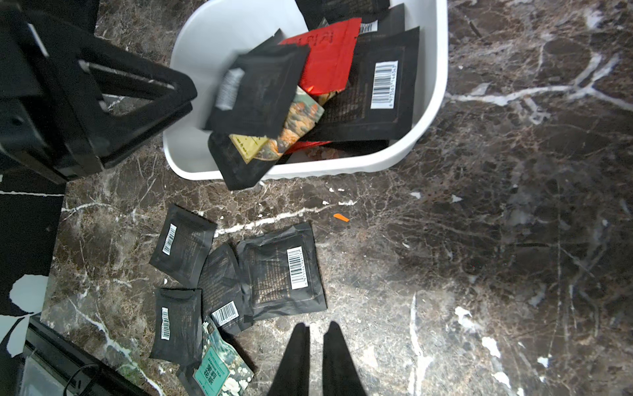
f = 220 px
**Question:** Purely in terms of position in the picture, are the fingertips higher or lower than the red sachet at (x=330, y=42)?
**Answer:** The fingertips are lower in the picture.

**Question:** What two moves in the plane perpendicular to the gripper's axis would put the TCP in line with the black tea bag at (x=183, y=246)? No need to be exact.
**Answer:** Move 6 in left and 3 in down.

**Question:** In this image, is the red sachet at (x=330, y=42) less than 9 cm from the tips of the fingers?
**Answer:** no

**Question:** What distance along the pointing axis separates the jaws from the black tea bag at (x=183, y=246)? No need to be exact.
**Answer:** It's 6 in.

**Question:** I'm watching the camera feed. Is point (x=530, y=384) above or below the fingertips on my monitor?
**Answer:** Point (x=530, y=384) appears below the fingertips in the image.

